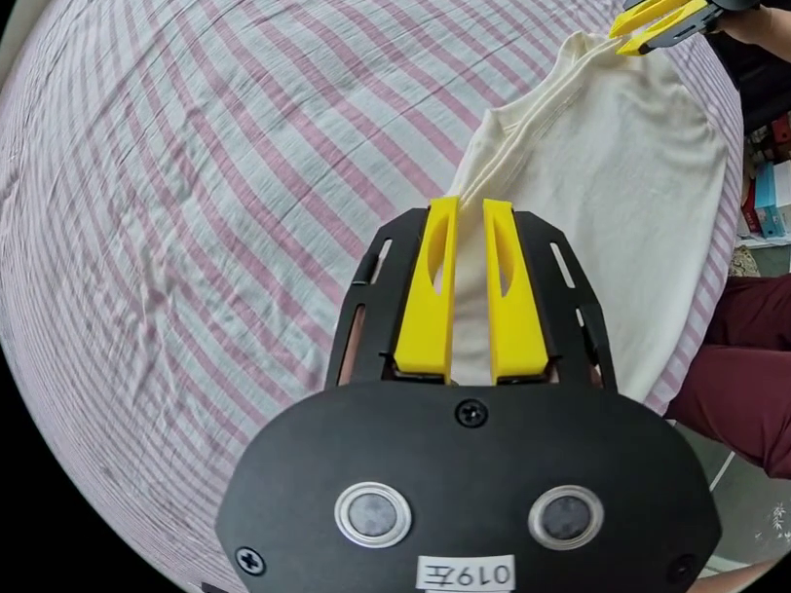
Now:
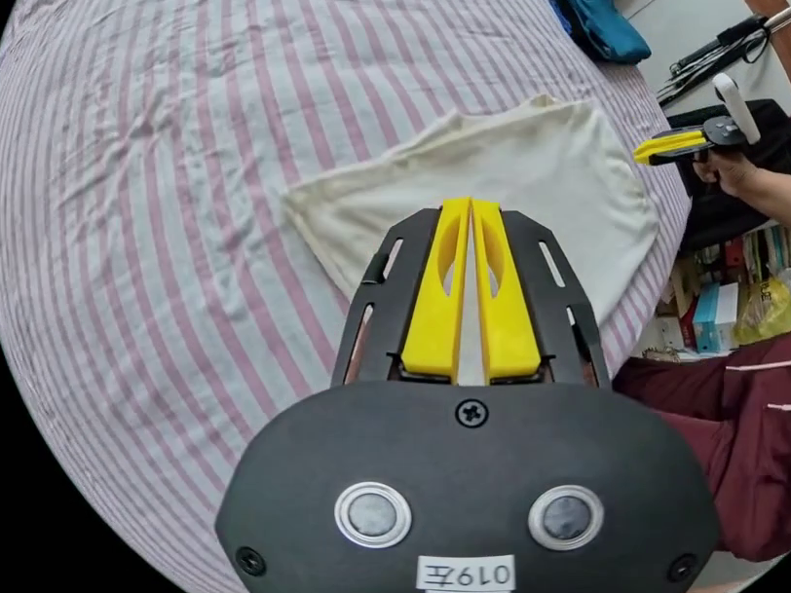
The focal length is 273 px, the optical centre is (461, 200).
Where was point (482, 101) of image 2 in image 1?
[511, 75]
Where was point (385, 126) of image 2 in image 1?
[410, 172]
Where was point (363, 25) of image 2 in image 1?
[320, 35]
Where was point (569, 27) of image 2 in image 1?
out of view
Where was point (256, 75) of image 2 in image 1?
[225, 177]
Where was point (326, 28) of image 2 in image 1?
[275, 65]
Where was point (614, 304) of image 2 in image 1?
[704, 260]
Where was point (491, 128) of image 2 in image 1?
[538, 114]
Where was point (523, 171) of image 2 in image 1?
[588, 152]
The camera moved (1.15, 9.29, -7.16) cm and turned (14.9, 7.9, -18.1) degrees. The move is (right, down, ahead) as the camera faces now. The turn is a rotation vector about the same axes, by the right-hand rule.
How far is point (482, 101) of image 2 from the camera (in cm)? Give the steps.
Same point in image 1: (511, 75)
Lens distortion: too large to triangulate
Depth by eye ≈ 35.6 cm
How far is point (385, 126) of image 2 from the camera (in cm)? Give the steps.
Same point in image 1: (410, 172)
Lens distortion: small
Corrected for the turn = (410, 172) rotated by (-14.9, -7.9, 18.1) degrees = (371, 221)
Shift in y = 221 - 126 = 95 px
Pixels from centre = 221 - 200 = 21 px
Depth = (focal length * move down - pixels from centre * move ahead) / shift = (273 * 9.29 - 21 * (-7.16)) / 95 = (2536.17 - (-150.36)) / 95 = 2686.53 / 95 = 28.3 cm
